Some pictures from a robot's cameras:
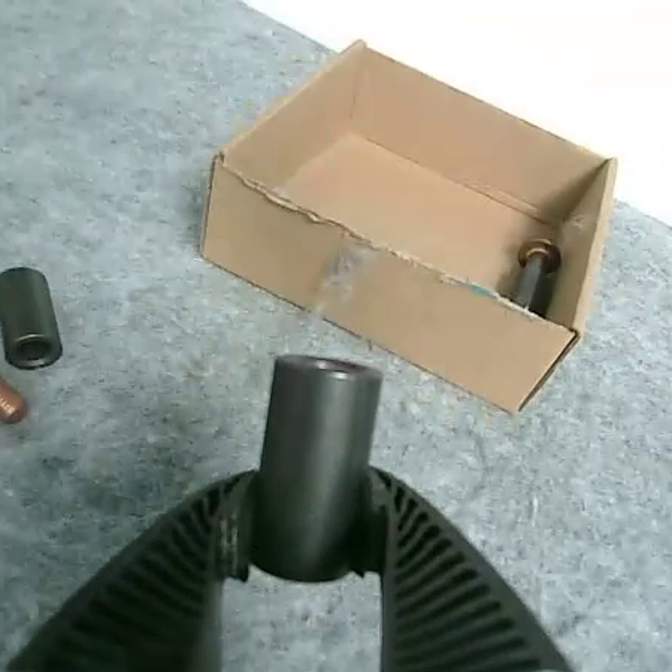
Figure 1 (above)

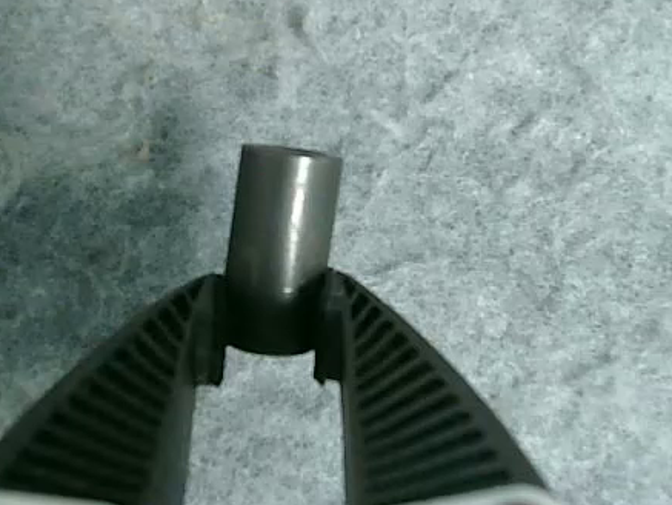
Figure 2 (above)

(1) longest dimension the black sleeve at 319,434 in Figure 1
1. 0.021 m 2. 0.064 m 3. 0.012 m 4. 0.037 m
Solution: 4.
